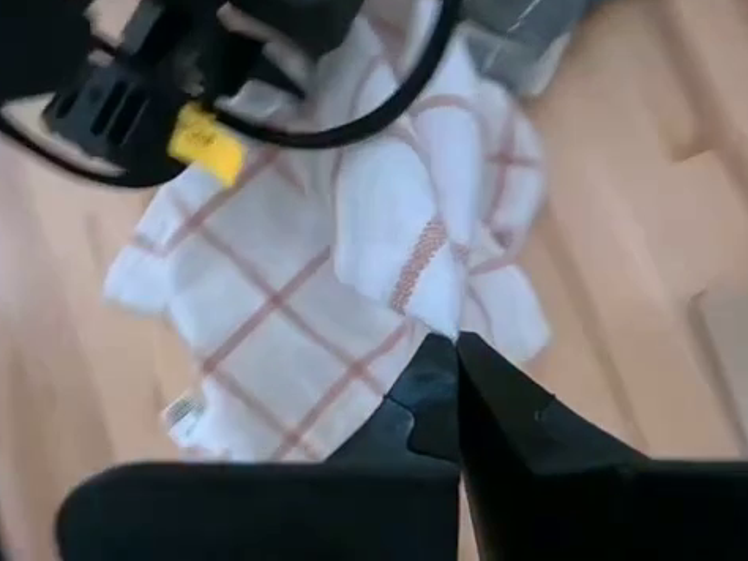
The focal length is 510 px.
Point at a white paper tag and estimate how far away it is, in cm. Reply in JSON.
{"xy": [182, 413], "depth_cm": 31.9}
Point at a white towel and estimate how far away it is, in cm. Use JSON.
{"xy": [308, 267], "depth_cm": 29.9}
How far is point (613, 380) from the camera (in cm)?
29.3
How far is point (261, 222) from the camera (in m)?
0.301
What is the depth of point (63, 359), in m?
0.342
